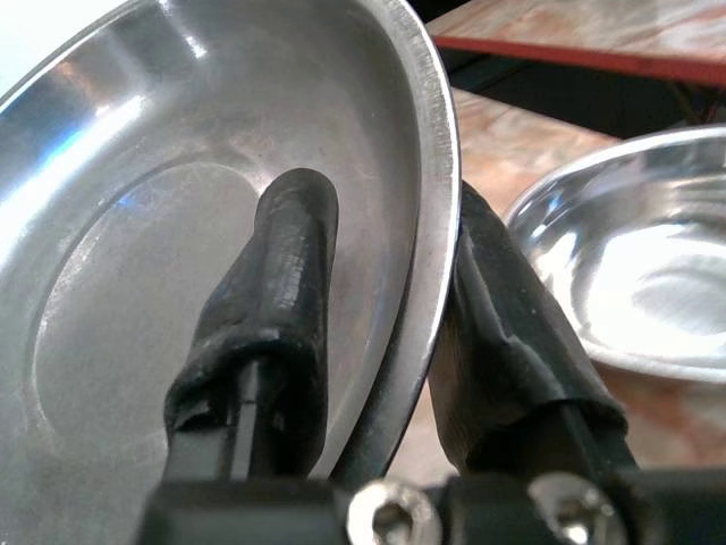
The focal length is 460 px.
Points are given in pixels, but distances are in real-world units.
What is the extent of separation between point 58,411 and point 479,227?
0.445 feet

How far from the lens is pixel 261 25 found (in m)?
0.139

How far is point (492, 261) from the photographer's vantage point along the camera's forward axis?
2.52 inches

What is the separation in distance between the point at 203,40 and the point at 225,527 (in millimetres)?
155

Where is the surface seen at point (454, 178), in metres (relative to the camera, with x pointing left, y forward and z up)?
(-0.014, 0.068, 0.013)

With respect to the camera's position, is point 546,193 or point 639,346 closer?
point 639,346

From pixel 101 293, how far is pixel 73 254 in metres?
0.030

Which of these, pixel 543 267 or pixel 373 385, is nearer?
pixel 373 385

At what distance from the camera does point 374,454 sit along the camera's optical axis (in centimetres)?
6.0

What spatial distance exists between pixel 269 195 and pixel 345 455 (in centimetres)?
4.8

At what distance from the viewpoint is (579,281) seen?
19.9cm

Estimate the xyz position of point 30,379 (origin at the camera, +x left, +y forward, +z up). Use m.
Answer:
(0.106, 0.146, -0.036)

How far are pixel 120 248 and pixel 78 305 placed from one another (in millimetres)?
24

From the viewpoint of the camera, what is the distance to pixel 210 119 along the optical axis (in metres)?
0.159

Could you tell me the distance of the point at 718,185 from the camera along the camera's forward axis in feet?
0.616

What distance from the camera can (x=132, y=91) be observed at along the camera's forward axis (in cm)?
17.1

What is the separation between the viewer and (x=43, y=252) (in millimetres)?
171

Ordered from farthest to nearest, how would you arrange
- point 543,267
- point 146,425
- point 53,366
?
point 543,267 → point 53,366 → point 146,425

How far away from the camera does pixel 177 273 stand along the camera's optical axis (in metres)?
0.137

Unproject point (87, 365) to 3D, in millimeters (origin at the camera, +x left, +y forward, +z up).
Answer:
(84, 139, -30)

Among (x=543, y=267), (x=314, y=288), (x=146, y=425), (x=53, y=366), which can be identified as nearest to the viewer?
(x=314, y=288)

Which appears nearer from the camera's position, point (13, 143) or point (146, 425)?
point (146, 425)
